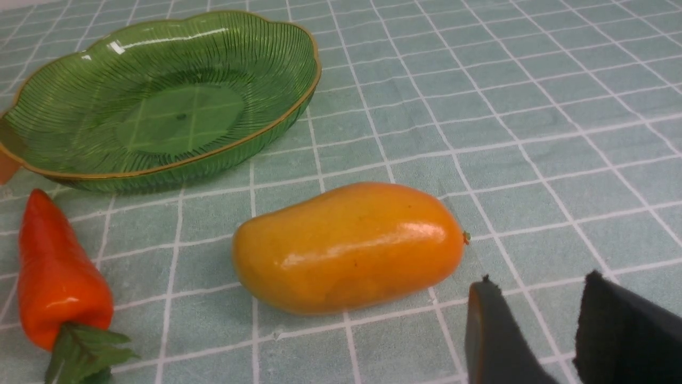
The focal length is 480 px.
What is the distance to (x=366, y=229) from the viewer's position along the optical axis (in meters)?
0.231

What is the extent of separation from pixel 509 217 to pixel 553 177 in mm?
49

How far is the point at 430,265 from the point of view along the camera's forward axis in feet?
0.767

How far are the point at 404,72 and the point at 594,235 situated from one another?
230mm

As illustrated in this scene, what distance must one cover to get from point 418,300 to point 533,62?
275 mm

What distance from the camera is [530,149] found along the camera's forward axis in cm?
33.9

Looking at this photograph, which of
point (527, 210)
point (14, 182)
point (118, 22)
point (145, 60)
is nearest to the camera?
point (527, 210)

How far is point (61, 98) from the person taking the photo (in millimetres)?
412

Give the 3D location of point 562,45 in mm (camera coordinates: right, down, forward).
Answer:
(194, -142, 446)

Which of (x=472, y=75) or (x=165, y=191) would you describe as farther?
(x=472, y=75)

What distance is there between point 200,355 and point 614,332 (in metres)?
0.200

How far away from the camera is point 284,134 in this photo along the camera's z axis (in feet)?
1.261

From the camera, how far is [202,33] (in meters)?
0.471

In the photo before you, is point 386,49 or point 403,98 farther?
point 386,49

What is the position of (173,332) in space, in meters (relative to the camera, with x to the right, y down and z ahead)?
(-0.093, 0.069, 0.256)

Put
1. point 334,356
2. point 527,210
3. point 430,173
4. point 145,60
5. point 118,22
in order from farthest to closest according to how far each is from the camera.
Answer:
point 118,22, point 145,60, point 430,173, point 527,210, point 334,356

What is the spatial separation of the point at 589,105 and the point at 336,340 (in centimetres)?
27.0

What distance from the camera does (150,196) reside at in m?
0.342

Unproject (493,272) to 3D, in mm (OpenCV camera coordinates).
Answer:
(77, 39, 264)

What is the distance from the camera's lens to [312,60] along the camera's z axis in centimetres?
39.9

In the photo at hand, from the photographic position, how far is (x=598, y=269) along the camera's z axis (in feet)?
0.851

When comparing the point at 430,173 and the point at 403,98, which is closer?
the point at 430,173

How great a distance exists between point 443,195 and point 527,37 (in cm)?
24.0
